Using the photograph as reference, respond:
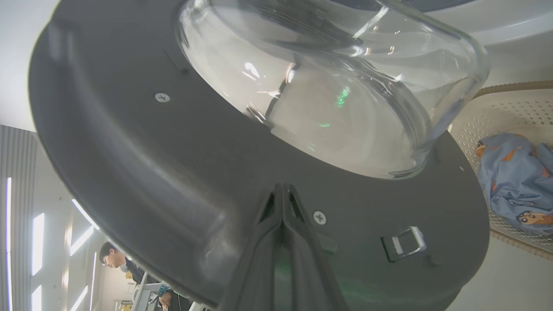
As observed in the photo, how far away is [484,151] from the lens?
41.7 centimetres

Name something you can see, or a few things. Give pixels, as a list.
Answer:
- person [114, 259]

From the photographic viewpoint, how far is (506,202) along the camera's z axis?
0.332m

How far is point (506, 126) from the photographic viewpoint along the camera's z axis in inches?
14.73

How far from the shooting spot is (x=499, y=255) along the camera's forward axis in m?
0.375

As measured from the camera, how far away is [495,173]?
1.215 feet

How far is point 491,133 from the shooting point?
0.398 m
